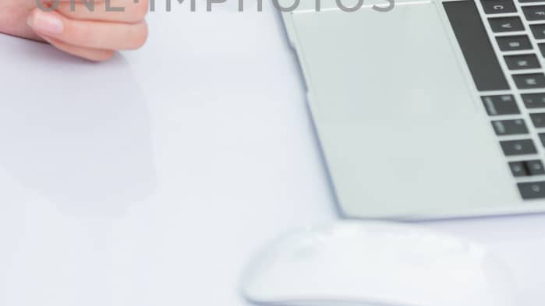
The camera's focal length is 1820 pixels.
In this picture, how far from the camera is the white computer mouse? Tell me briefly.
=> About 74.1 centimetres from the camera.
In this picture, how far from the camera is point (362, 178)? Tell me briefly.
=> About 80.6 centimetres from the camera.
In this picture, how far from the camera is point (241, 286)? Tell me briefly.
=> About 77.3 centimetres from the camera.
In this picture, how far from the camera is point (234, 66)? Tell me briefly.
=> About 88.6 centimetres from the camera.
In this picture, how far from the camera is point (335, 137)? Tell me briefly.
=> About 82.7 centimetres from the camera.
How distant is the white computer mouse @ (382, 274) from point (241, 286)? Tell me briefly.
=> The distance is about 6.6 centimetres.
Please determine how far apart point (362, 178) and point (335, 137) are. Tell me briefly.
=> I'd say 2.9 centimetres.
